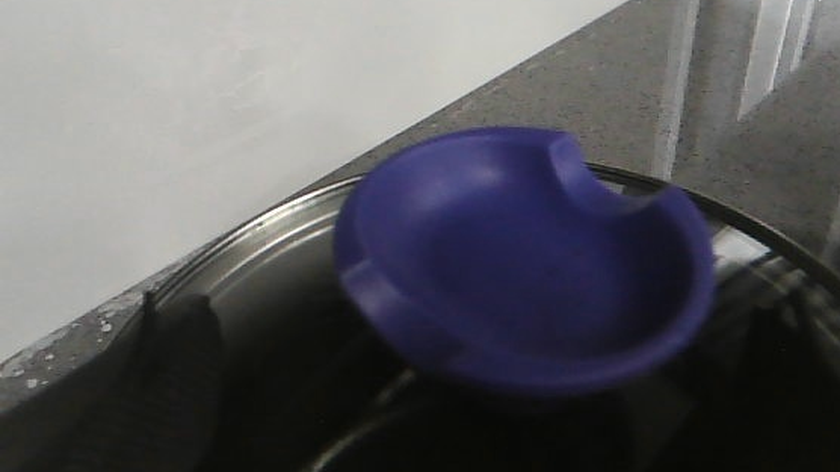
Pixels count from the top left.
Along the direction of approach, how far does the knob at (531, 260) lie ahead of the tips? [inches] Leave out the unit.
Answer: 0.7
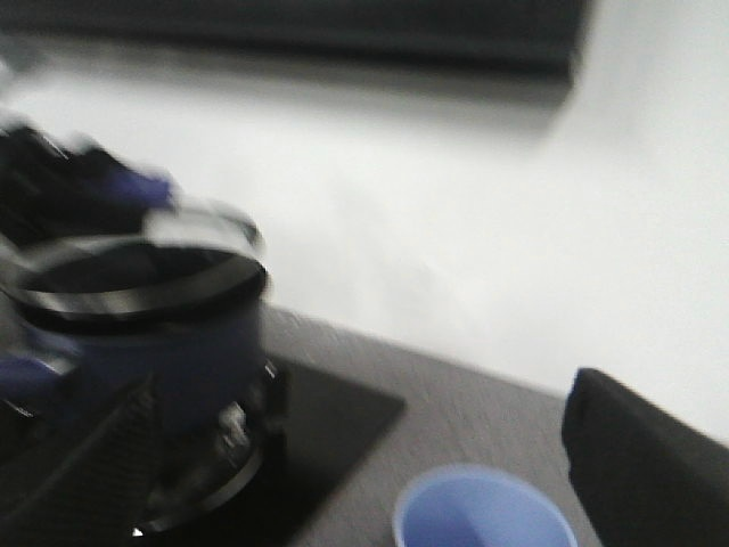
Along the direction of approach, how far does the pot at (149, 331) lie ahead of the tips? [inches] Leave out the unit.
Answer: 7.9
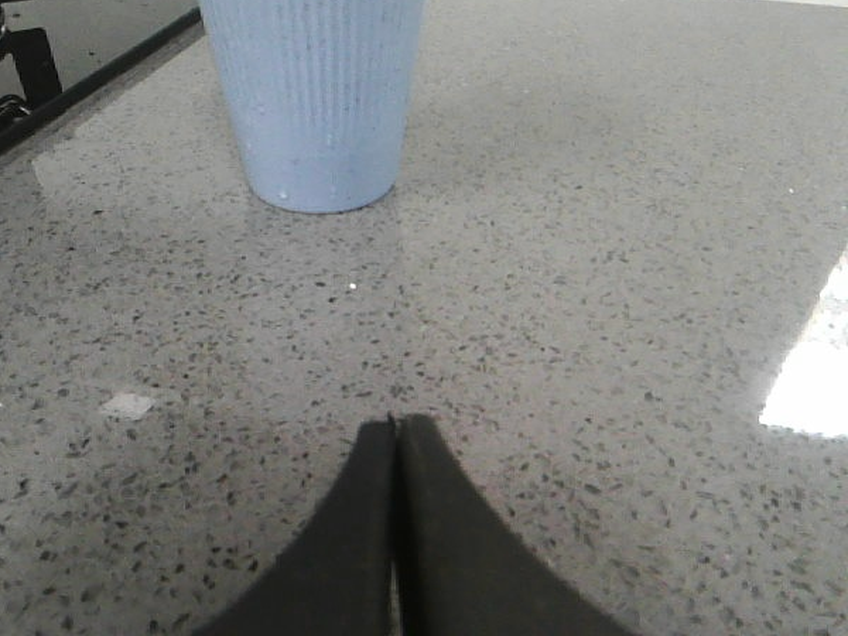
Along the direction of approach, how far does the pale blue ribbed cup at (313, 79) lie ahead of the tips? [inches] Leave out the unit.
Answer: 4.7
